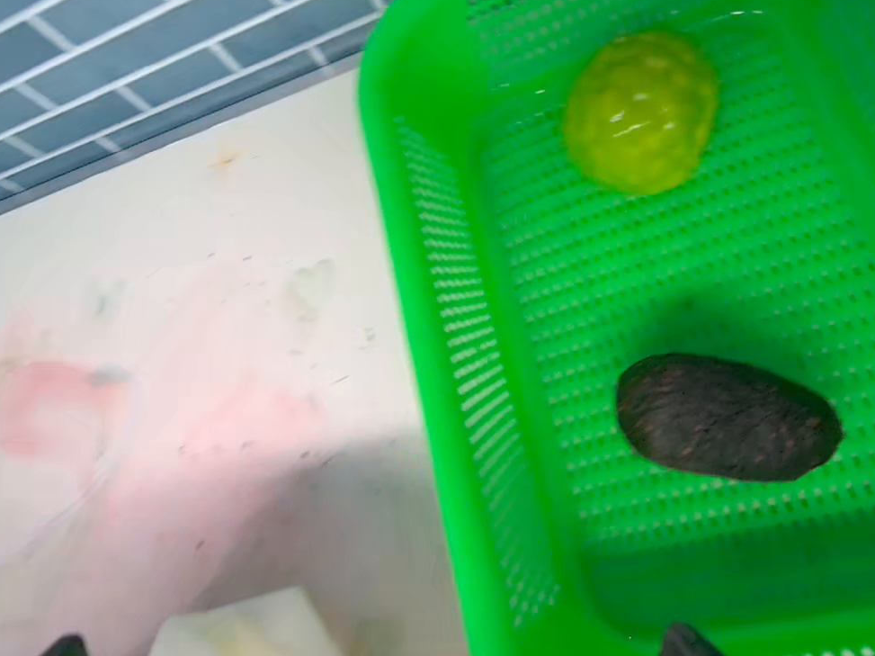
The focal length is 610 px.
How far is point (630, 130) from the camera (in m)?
0.301
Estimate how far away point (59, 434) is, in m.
0.485
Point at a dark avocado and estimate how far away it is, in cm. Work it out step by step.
Location: (713, 417)
Edge pixels: (719, 476), (738, 363)
Apparent span = sqrt((738 - 719)**2 + (476 - 363)**2) = 115 px
Physical span ~ 4.8 cm
Distance from the camera = focal length * physical span / apparent span = 610 * 4.8 / 115 = 25.5 cm
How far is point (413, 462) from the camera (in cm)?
37.1
